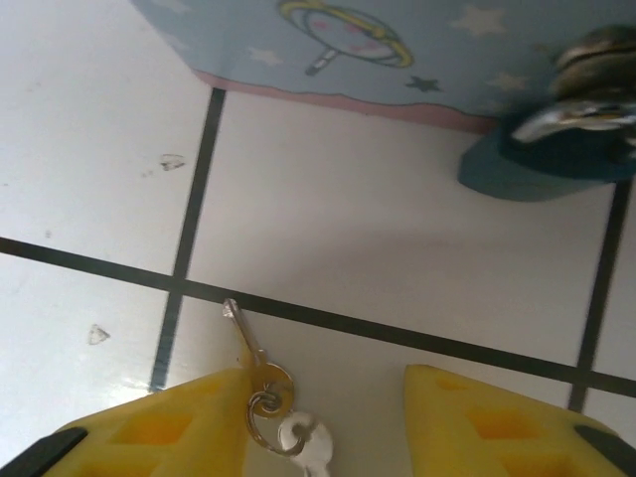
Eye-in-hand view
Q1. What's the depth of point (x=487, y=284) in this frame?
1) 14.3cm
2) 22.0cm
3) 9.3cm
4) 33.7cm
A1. 3

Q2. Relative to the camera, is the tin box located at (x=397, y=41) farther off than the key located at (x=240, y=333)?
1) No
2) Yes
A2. 1

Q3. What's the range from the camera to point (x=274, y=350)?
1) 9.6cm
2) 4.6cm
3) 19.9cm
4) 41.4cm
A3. 1

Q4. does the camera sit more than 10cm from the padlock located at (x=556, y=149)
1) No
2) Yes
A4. 1

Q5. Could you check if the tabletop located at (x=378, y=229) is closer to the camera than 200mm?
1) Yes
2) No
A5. 1

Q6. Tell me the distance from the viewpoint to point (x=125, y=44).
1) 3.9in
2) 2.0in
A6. 1

